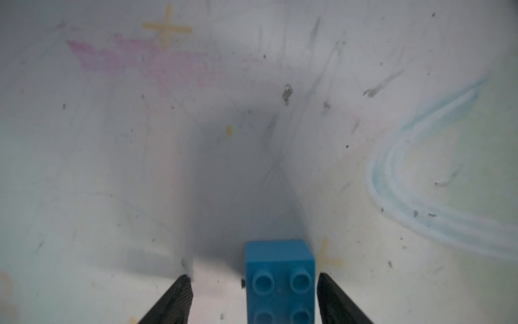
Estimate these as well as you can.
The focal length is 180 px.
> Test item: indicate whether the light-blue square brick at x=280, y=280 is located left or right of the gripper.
right
